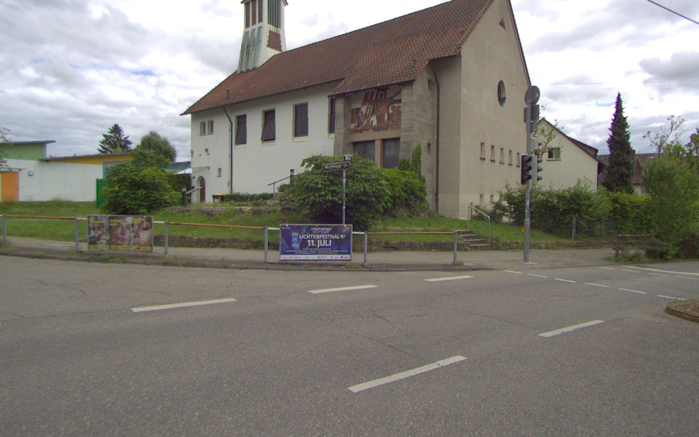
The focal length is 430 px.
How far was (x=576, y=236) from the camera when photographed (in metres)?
19.5

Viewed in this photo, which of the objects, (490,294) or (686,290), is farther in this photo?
(686,290)

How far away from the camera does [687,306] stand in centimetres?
685

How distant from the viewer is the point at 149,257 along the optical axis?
34.0ft

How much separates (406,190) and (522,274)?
9046 mm

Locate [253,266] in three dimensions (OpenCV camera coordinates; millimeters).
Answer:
(-2265, 1089, 10000)

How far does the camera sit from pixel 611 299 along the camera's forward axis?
7805 mm

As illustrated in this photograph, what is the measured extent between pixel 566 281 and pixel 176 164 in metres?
39.7

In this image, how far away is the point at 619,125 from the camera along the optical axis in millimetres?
56665

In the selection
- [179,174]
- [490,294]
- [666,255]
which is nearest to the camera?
[490,294]

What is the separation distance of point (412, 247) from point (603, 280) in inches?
224

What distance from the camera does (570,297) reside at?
7.84 meters

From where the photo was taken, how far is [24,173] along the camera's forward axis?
31701mm

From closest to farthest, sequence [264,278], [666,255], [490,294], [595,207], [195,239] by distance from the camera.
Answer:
[490,294], [264,278], [195,239], [666,255], [595,207]

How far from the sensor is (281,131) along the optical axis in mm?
30288

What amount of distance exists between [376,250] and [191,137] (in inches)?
1150

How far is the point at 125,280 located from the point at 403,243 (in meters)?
8.85

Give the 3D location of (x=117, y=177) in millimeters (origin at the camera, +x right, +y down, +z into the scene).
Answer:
(-9163, -1573, 16568)

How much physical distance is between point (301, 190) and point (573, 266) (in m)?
8.21

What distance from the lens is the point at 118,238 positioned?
35.7 feet

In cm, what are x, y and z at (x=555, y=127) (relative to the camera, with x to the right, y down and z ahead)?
(2218, -950, 4732)

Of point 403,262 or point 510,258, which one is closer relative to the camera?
point 403,262
